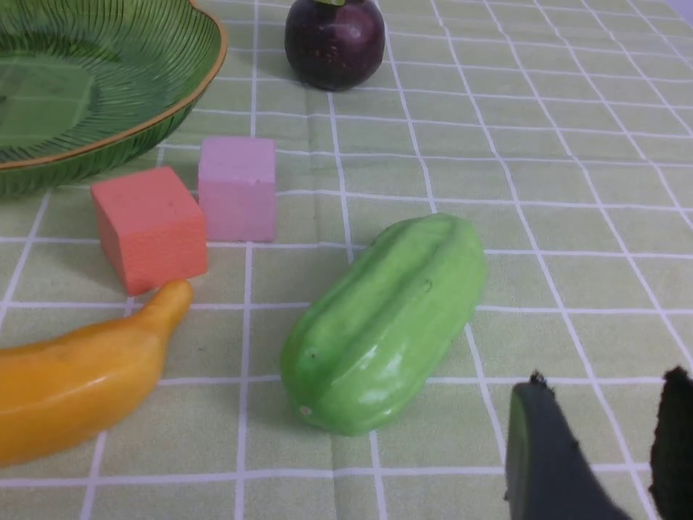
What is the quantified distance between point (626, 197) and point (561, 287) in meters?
0.10

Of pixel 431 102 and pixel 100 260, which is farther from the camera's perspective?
pixel 431 102

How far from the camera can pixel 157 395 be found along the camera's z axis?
248 millimetres

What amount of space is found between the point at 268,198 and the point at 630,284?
0.18 m

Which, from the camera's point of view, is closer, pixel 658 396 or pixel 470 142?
pixel 658 396

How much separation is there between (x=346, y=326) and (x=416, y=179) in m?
0.17

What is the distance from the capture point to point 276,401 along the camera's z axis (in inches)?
9.90

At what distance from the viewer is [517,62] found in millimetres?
491

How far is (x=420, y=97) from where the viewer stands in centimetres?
43.9

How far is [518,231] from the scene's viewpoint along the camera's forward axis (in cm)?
34.4

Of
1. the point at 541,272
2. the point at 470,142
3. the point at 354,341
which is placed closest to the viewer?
the point at 354,341

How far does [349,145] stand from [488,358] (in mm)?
166

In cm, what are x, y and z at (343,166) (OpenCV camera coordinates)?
(-0.1, -5.3, 37.2)

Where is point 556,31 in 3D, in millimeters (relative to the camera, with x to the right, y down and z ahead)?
(171, -186, 539)

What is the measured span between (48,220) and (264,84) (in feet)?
0.57

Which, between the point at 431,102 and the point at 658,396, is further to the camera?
the point at 431,102

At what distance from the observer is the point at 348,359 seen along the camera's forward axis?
218mm

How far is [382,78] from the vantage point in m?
0.45

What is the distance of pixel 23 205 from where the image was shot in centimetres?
31.8

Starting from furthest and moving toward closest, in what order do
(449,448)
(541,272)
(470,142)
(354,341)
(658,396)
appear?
1. (470,142)
2. (541,272)
3. (658,396)
4. (449,448)
5. (354,341)

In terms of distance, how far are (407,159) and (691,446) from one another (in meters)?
0.30

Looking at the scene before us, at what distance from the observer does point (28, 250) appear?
11.71 inches

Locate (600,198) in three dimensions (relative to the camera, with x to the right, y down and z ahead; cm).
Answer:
(14.4, -3.5, 37.3)
